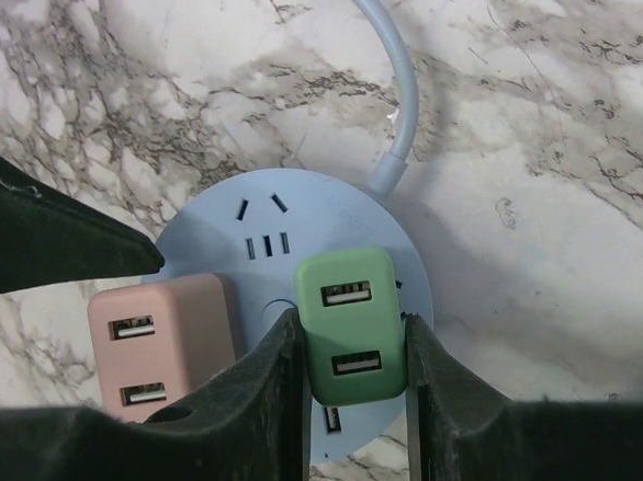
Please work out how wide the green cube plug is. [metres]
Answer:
About 0.025 meters
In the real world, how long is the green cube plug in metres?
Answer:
About 0.039 meters
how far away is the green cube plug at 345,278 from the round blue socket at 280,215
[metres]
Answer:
About 0.057 meters
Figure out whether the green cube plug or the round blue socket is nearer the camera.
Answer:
The green cube plug
